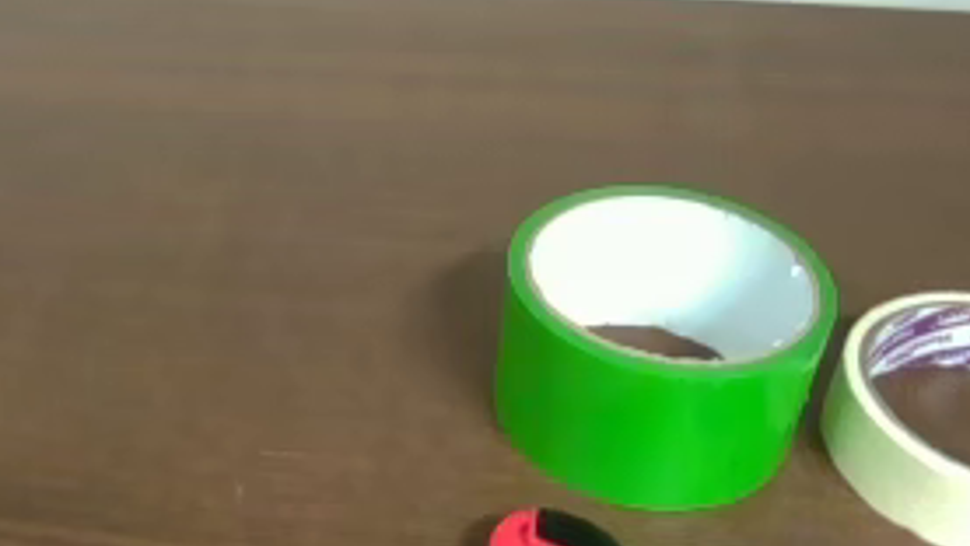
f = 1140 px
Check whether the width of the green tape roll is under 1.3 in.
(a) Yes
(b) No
(b)
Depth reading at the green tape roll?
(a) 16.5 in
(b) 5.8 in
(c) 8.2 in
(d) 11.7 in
(d)
